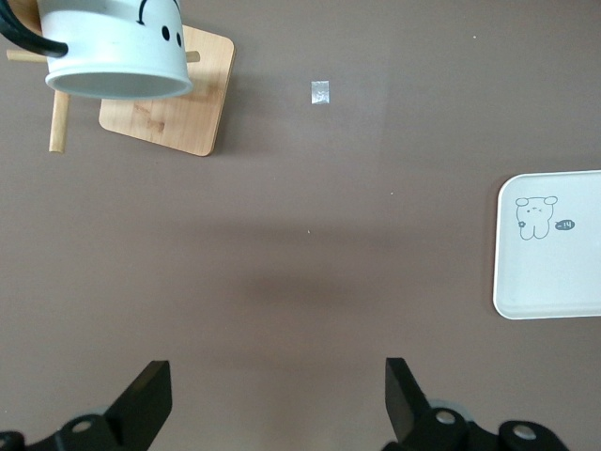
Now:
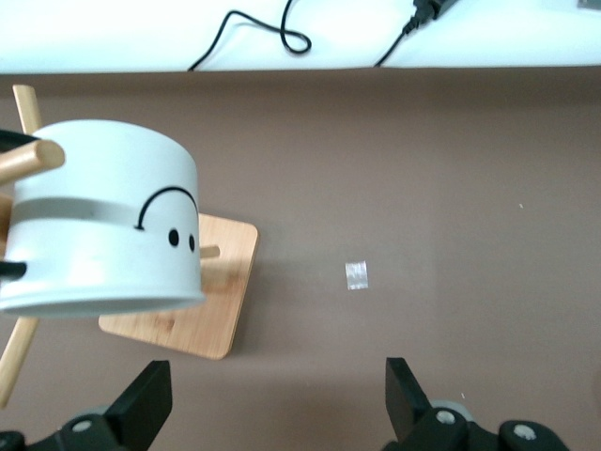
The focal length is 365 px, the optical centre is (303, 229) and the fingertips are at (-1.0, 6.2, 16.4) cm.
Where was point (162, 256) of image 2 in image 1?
[159, 47]
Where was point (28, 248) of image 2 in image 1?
[65, 33]
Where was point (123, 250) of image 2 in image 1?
[130, 38]
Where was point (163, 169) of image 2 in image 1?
out of view
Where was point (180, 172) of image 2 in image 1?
out of view
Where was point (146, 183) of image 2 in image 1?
out of view
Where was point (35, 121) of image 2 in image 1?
out of view
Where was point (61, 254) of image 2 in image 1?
[89, 38]
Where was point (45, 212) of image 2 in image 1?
[69, 4]
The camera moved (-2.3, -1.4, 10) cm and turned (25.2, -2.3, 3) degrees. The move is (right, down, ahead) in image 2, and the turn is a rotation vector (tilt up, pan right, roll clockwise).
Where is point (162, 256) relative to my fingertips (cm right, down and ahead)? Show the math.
Same point in image 1: (159, 47)
Lens distortion: small, but the shift is too small to rely on once the turn is undone
Depth: about 16.4 cm
Right of the camera = (x - centre x) * depth / focal length = (162 - 303) * 16.4 / 365 = -6.3 cm
Down from the camera = (y - centre y) * depth / focal length = (256 - 229) * 16.4 / 365 = 1.2 cm
From the fingertips = (right, down, depth) - fingertips = (-6.3, 1.2, 16.4) - (-1.0, 6.2, 16.4) = (-5.3, -5.0, 0.0) cm
Between the fingers? no
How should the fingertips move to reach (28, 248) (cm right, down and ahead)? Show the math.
Same point in image 1: (65, 33)
Lens distortion: small
Without the rotation = (65, 33) rotated by (-25.2, 2.3, -3) degrees = (105, 222)
Disparity in x = 105 - 28 = 77 px
Pixels from centre = 105 - 303 = -198 px
Depth = (focal length * move right - pixels from centre * move ahead) / disparity = (365 * (-2.3) - (-198) * 10) / 77 = (-839.5 - (-1980)) / 77 = 1140.5 / 77 = 14.8 cm
Right of the camera: about -11.3 cm
Down from the camera: about 0.8 cm
From the fingertips = (right, down, depth) - fingertips = (-11.3, 0.8, 14.8) - (-1.0, 6.2, 16.4) = (-10.3, -5.4, -1.6) cm
Between the fingers? no
